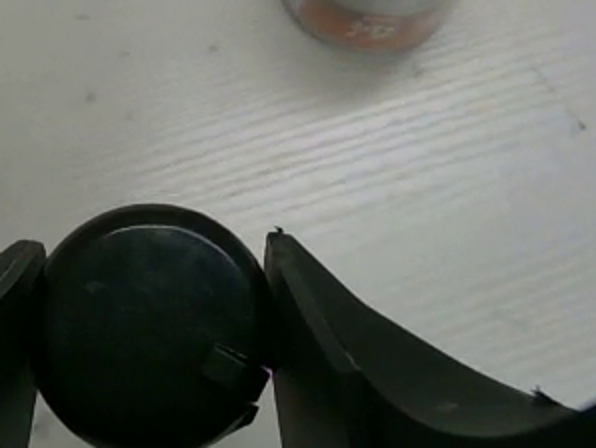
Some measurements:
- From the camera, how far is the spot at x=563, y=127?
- 274 mm
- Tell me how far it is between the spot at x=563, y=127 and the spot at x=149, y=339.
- 192 mm
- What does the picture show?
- A black gripper holds a round black object above a pale wood-grain surface, with part of an orange and whitish object at the top.
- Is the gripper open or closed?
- Closed around an object
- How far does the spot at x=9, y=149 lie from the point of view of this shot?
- 258 mm
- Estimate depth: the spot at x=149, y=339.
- 126 mm
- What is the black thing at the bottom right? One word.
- Gripper
